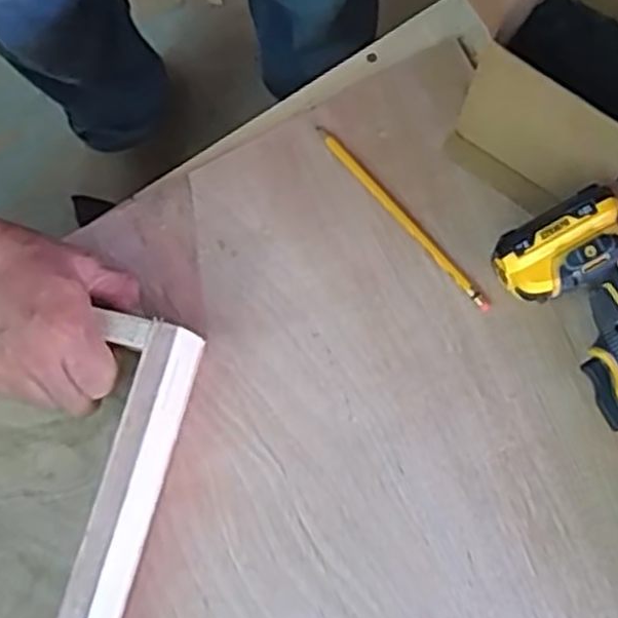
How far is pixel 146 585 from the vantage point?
0.54 metres

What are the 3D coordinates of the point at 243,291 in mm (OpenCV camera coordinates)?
(-44, -13, 571)

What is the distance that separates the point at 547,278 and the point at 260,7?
554 millimetres

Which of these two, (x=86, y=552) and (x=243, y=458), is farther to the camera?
(x=243, y=458)

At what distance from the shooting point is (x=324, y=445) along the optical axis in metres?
0.54

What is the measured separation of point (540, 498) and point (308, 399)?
0.17 metres

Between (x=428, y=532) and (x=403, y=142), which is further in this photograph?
(x=403, y=142)

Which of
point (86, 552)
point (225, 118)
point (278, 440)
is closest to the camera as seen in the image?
point (86, 552)

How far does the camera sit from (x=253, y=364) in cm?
56.0

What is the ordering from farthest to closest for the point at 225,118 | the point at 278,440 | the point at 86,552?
the point at 225,118 → the point at 278,440 → the point at 86,552

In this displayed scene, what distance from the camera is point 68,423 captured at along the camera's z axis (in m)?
0.57

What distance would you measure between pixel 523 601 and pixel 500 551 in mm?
33

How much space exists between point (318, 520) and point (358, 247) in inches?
7.44

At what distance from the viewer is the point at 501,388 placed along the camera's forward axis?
52.5cm

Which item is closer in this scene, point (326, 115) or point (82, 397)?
point (82, 397)

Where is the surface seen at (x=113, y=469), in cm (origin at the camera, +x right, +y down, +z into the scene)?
(-11.7, 9.8, 50.9)

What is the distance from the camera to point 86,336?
20.24 inches

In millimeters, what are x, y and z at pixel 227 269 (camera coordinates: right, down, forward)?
(-56, -29, 578)

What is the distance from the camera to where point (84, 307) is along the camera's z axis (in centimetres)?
52.0

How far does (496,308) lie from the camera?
1.754ft

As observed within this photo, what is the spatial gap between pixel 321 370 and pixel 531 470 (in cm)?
15.8

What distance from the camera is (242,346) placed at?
56.3 cm

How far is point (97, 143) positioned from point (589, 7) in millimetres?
721
